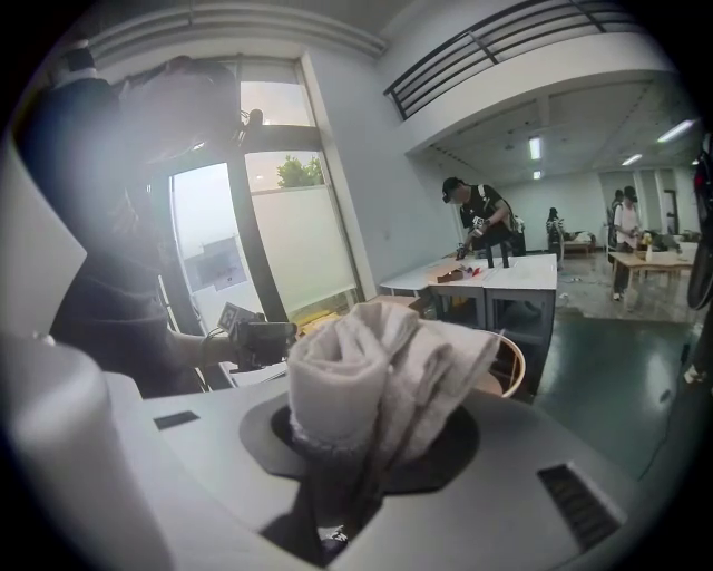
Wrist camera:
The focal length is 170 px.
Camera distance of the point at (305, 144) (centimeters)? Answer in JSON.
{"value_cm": 161.9}

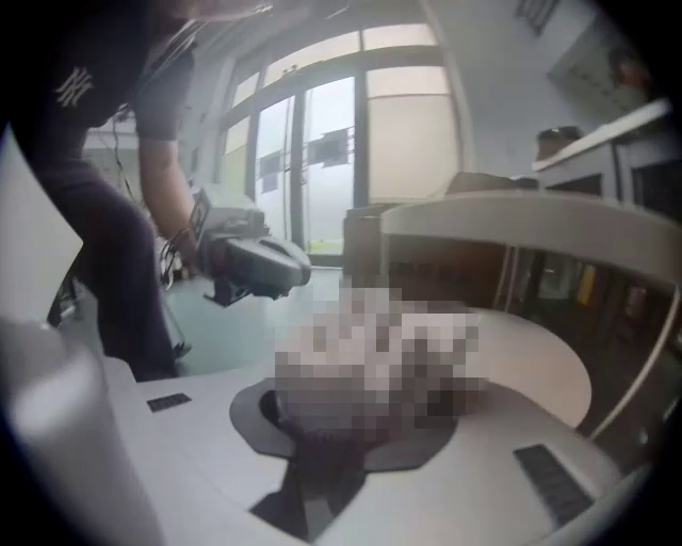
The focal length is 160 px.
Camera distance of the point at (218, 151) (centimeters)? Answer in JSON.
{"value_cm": 201.4}

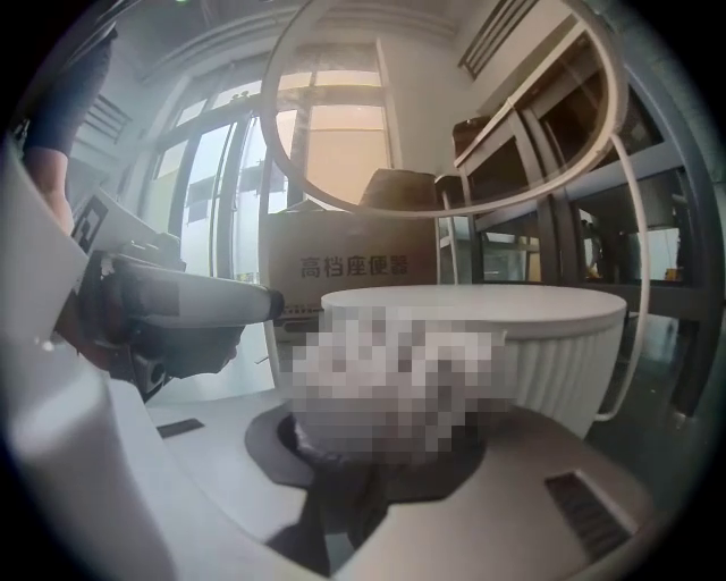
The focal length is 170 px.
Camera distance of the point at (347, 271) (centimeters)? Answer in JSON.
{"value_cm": 62.0}

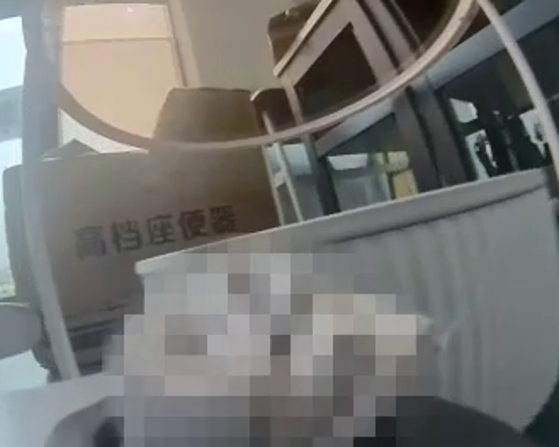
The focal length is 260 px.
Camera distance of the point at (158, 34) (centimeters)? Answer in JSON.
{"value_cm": 172.8}

